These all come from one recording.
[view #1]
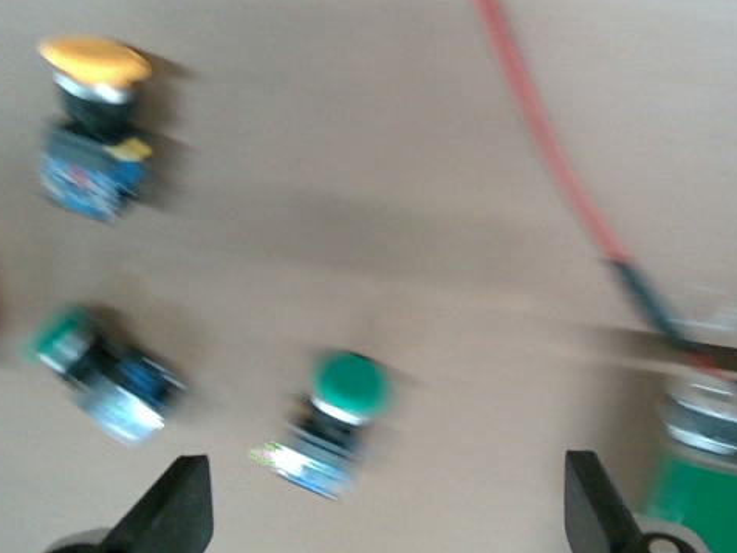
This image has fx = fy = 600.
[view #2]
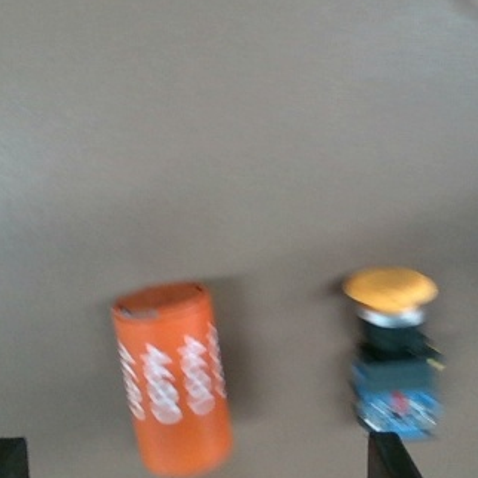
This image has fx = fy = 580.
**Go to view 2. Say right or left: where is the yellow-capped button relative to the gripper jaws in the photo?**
right

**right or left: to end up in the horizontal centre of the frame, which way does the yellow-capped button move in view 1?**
right

